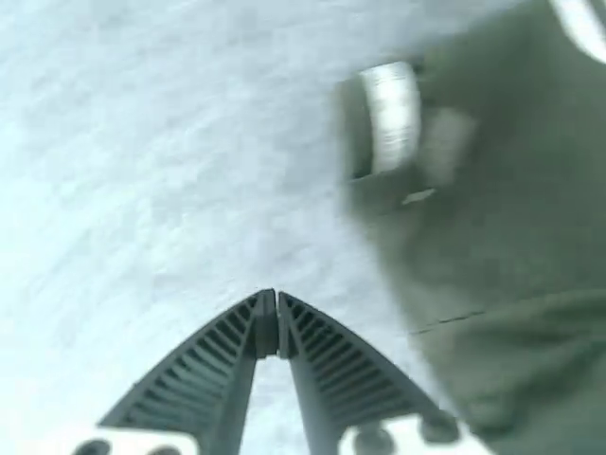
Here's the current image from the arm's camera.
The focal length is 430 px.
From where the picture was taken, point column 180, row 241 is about 225 mm away.
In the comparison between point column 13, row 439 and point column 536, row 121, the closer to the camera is point column 536, row 121.
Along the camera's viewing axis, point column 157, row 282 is 230 mm out.
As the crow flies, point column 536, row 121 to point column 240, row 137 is 138 mm.
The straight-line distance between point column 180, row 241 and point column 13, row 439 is 164 mm.
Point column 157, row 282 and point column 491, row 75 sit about 194 mm from each other.
